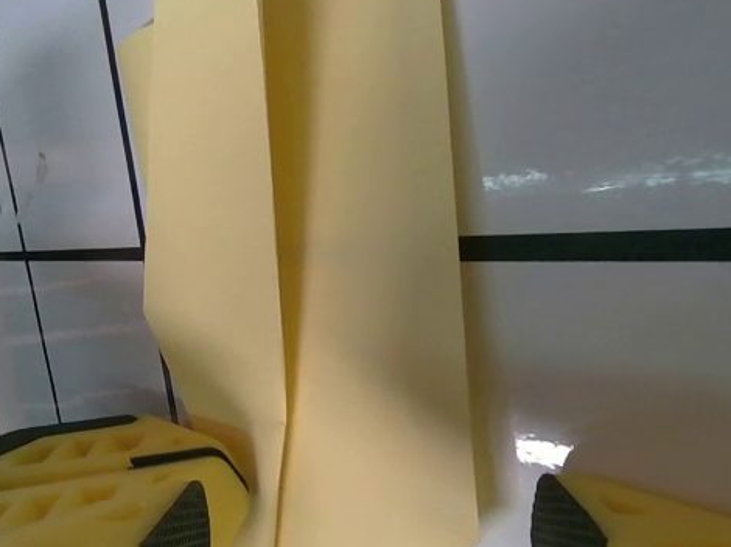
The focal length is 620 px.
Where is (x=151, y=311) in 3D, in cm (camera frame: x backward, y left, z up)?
(-15.2, 5.3, -1.0)

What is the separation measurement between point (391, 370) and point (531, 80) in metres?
0.055

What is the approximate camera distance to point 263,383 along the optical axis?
0.438 feet

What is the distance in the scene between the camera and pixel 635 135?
0.077 meters

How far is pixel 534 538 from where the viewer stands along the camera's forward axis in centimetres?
9.2

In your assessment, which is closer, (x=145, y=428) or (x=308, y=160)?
(x=308, y=160)

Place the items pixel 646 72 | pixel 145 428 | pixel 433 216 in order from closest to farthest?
pixel 646 72, pixel 433 216, pixel 145 428

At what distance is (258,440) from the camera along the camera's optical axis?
0.140 metres

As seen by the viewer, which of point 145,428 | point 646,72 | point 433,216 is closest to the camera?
point 646,72

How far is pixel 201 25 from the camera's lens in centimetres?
11.8

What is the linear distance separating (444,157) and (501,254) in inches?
0.69

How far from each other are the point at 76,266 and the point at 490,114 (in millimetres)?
164

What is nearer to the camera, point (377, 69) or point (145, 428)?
point (377, 69)

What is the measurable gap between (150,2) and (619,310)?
0.414ft

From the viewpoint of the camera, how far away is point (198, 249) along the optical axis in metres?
0.134

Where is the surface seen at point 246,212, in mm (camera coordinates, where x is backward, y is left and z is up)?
(-122, 24, 12)

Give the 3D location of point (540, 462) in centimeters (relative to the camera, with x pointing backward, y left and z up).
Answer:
(-9.5, -2.7, -2.9)

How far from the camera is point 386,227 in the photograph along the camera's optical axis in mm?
107

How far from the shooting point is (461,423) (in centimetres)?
10.3

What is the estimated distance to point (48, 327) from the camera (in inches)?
9.27

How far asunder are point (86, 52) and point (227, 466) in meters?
0.121

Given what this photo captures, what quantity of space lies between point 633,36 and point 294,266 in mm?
74

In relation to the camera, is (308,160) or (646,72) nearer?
(646,72)
